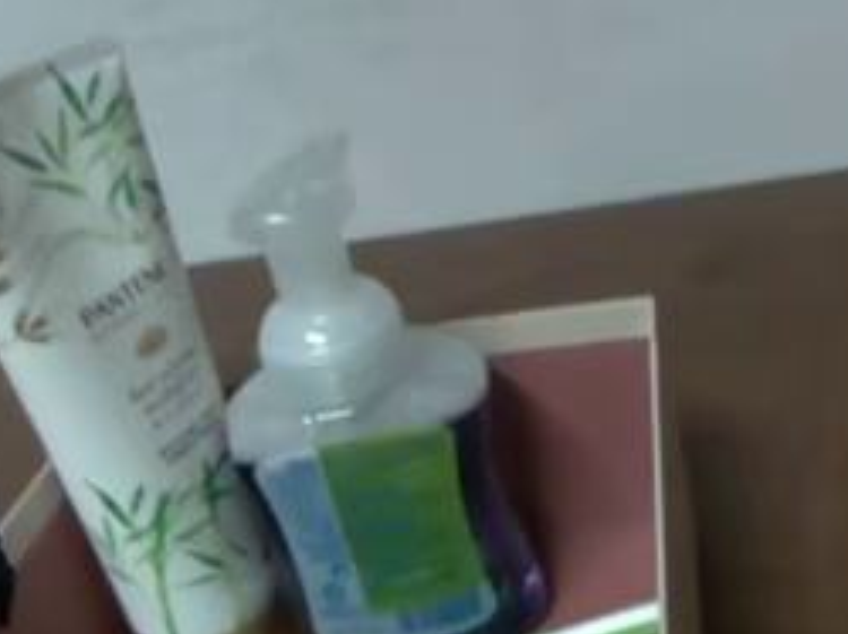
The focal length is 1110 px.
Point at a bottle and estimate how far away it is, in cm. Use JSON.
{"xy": [357, 418], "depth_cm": 30.5}
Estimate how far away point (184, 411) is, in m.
0.324
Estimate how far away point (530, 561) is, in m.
0.353
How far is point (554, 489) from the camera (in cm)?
38.3
